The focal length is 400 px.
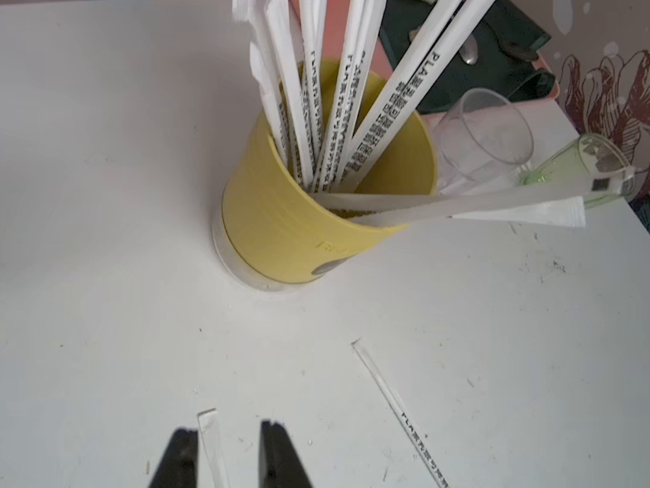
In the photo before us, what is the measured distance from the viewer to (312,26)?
0.747 feet

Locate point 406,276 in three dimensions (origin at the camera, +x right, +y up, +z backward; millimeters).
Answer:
(75, -28, -438)

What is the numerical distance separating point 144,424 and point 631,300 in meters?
0.56

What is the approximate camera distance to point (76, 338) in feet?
0.90

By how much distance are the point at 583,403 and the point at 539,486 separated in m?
0.10

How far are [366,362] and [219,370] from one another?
13.4 centimetres

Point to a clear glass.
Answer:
[485, 133]

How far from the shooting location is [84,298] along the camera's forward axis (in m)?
0.29

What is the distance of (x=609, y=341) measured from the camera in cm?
53.7

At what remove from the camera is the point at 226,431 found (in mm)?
309

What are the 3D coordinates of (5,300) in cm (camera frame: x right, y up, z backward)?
(-23.5, -4.1, -25.9)

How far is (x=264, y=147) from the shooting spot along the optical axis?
22.9cm

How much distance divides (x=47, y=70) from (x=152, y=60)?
4.09 inches

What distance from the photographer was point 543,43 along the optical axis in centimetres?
67.0

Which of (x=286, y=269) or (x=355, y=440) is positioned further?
(x=355, y=440)

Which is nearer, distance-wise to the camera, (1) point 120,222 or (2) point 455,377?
(1) point 120,222

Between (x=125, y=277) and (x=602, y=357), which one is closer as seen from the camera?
(x=125, y=277)

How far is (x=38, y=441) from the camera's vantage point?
9.70 inches
